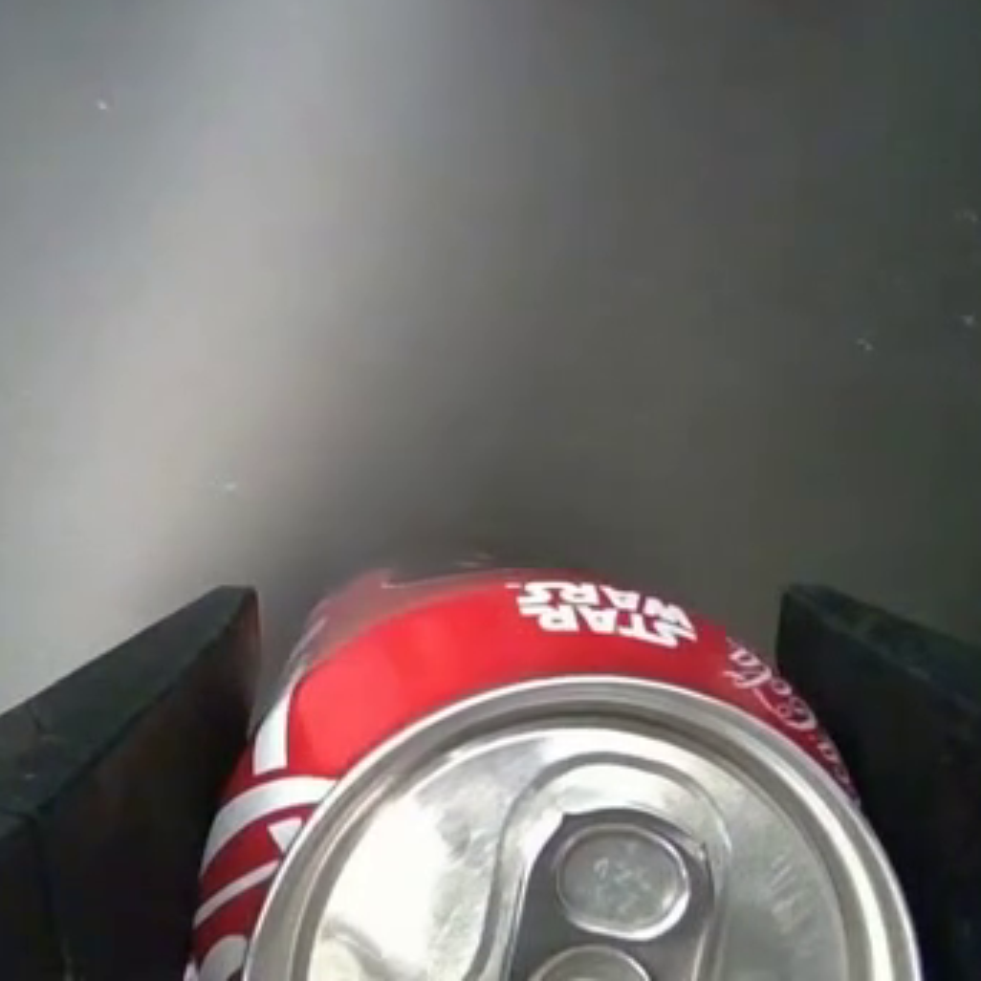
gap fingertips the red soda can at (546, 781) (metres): 0.038
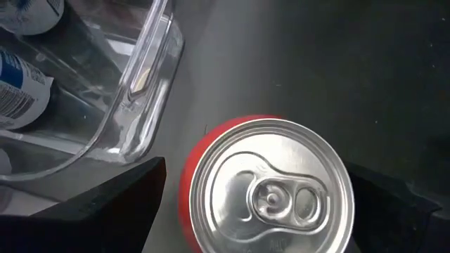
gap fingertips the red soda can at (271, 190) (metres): 0.034
